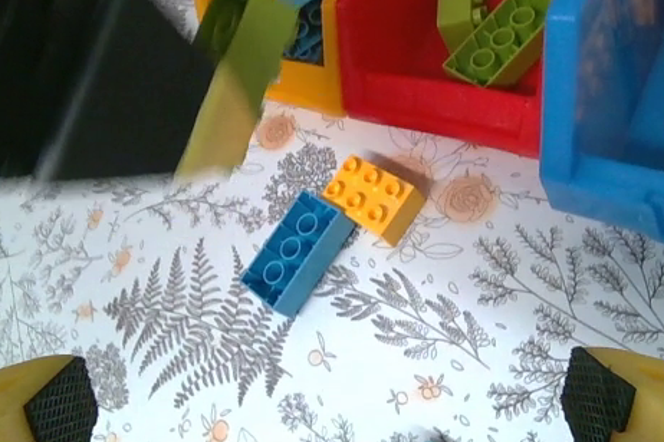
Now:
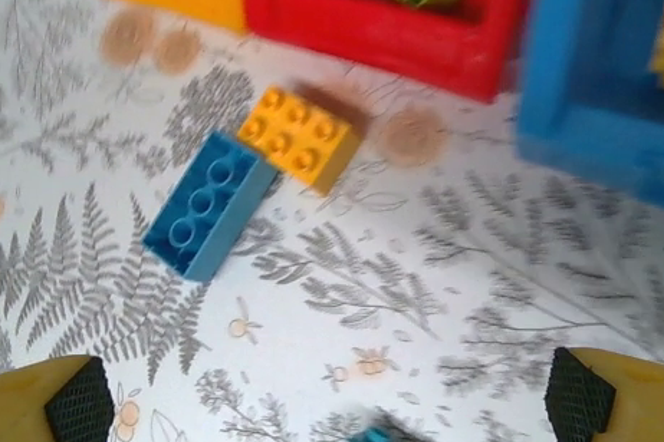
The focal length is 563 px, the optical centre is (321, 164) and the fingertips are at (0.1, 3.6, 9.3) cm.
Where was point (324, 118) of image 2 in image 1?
[393, 179]
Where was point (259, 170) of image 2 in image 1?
[339, 222]
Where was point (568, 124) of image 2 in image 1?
[583, 171]
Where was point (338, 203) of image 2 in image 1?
[405, 252]
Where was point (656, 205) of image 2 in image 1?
out of view
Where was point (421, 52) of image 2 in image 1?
[487, 121]
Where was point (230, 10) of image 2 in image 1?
[329, 96]
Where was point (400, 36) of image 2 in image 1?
[469, 109]
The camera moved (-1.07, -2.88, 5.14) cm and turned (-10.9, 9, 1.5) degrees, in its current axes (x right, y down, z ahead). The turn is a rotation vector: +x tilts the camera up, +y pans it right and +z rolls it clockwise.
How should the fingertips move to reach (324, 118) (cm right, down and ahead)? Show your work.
Match in image 1: (393, 179)
Lens distortion: small
Without the rotation = (393, 179) rotated by (10.9, -9, -1.5) degrees = (303, 70)
Parallax in y = 70 - 118 = -48 px
Pixels from centre = 70 - 164 = -94 px
Depth = (focal length · move down - pixels from centre · move ahead) / parallax = (563 · (-2.88) - (-94) · 5.14) / (-48) = (-1621.44 - (-483.16)) / (-48) = -1138.28 / (-48) = 23.7 cm
Right of the camera = (x - centre x) · depth / focal length = (324 - 321) · 23.7 / 563 = 0.1 cm
Down from the camera = (y - centre y) · depth / focal length = (118 - 164) · 23.7 / 563 = -1.9 cm
Offset = (right, down, depth) - fingertips = (0.1, -1.9, 23.7) - (0.1, 3.6, 9.3) = (0.0, -5.5, 14.4) cm
Would the fingertips close on that exact spot? no
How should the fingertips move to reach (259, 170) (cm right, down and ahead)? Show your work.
Match in image 1: (339, 222)
Lens distortion: small
Without the rotation = (339, 222) rotated by (10.9, -9, -1.5) degrees = (250, 115)
Parallax in y = 115 - 170 = -55 px
Pixels from centre = 115 - 164 = -49 px
Depth = (focal length · move down - pixels from centre · move ahead) / parallax = (563 · (-2.88) - (-49) · 5.14) / (-55) = (-1621.44 - (-251.86)) / (-55) = -1369.58 / (-55) = 24.9 cm
Right of the camera = (x - centre x) · depth / focal length = (259 - 321) · 24.9 / 563 = -2.7 cm
Down from the camera = (y - centre y) · depth / focal length = (170 - 164) · 24.9 / 563 = 0.3 cm
Offset = (right, down, depth) - fingertips = (-2.7, 0.3, 24.9) - (0.1, 3.6, 9.3) = (-2.8, -3.3, 15.6) cm
Would the fingertips close on that exact spot? no
